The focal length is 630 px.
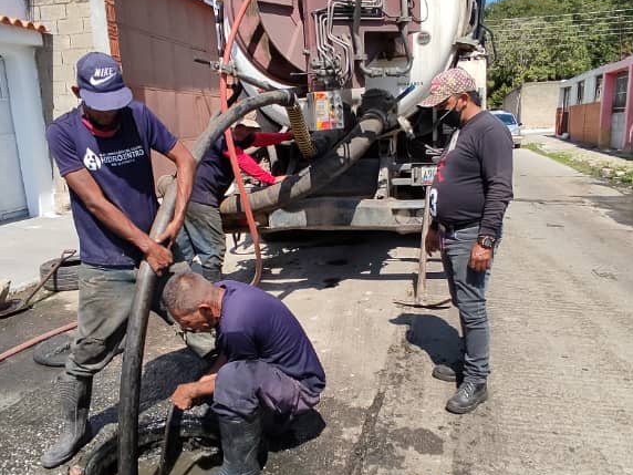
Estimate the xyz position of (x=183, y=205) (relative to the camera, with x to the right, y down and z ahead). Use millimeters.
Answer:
(-629, -146, 2941)

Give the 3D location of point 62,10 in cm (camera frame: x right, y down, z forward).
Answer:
(-367, -325, 915)

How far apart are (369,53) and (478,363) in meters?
2.72

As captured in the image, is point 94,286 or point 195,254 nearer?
point 94,286

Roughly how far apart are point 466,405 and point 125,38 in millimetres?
8697

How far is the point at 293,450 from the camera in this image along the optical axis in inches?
116

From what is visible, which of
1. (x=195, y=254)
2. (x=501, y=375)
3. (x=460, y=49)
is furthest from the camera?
(x=460, y=49)

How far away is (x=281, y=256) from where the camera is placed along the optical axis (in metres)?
6.69

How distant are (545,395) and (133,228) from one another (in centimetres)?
234

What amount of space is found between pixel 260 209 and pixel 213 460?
2.28 m

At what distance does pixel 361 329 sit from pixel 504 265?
2380mm

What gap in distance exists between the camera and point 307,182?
195 inches

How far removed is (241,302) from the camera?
2.61 m

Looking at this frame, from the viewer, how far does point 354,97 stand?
4881 mm

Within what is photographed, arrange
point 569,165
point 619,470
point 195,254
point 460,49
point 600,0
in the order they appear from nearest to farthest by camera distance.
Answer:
point 619,470 → point 195,254 → point 460,49 → point 569,165 → point 600,0

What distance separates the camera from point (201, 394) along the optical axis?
271 centimetres

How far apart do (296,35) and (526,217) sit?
212 inches

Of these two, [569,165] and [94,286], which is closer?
[94,286]

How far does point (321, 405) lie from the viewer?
3.39 m

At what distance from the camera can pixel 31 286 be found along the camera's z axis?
5.70 metres

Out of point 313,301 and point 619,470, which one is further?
point 313,301

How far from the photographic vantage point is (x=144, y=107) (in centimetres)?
316

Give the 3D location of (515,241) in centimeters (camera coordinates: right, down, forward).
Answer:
(231, 7, 744)
